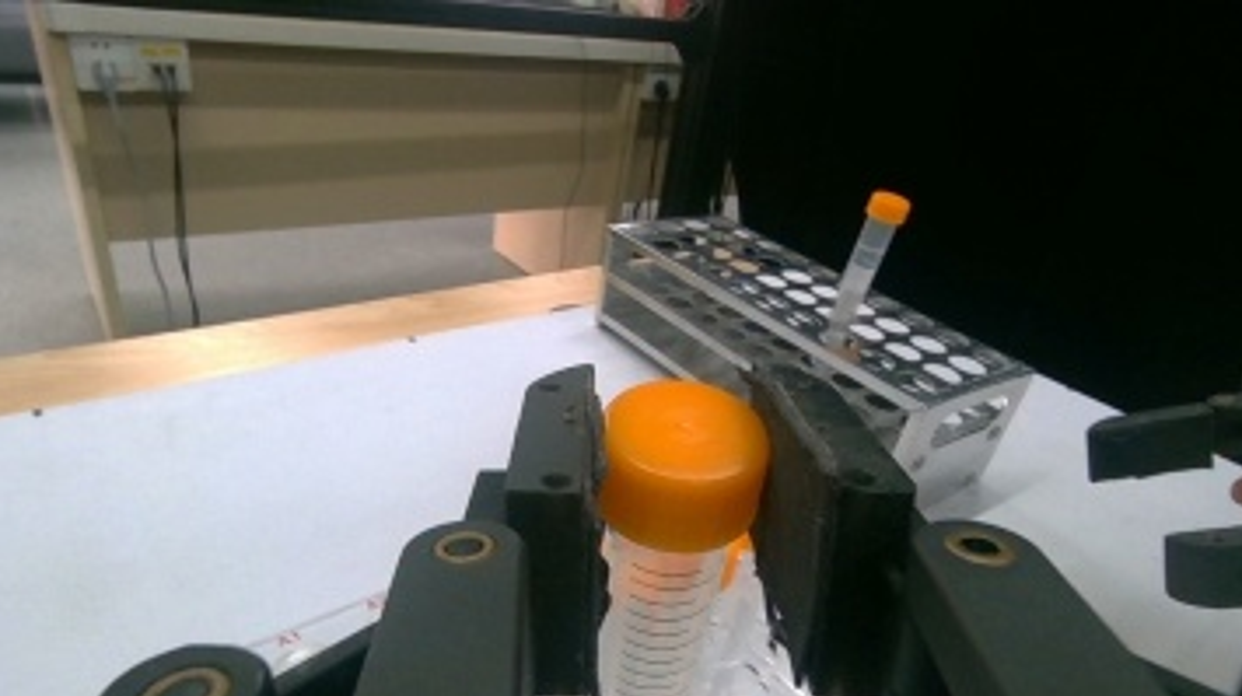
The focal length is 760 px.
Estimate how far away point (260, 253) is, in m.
2.31
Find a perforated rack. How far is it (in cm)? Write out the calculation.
Location: (715, 302)
Endpoints: (607, 251), (995, 445)
Apparent span = √((995 − 607)² + (445 − 251)²) = 434 px
Actual span ≈ 25.8 cm
Distance from the camera = focal length × actual span ÷ apparent span = 760 × 25.8 ÷ 434 = 45.2 cm
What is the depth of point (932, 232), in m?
1.23
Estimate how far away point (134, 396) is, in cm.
39.0
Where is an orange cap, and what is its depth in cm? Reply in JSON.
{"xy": [683, 470], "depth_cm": 9.3}
